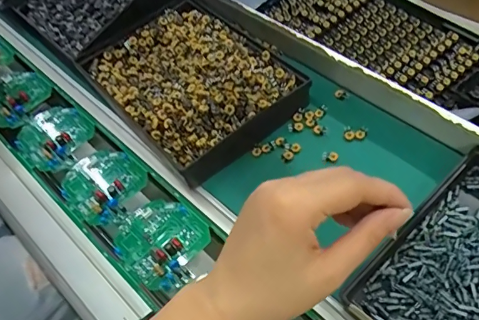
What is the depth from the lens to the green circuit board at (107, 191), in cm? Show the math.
Edges: (72, 211), (131, 156)
True span across the view ≈ 8.7 cm
Span in pixels = sqrt((131 - 72)^2 + (211 - 156)^2) = 81 px
Focal length ≈ 440 px
Distance from the camera = focal length * true span / span in pixels = 440 * 8.7 / 81 = 47.3 cm
